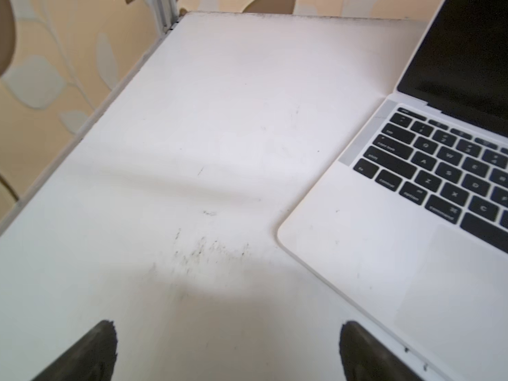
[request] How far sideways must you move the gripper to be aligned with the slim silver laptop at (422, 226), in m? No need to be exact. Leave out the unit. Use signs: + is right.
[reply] 0.14
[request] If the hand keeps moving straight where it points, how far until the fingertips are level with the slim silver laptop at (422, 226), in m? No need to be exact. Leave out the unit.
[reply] 0.08
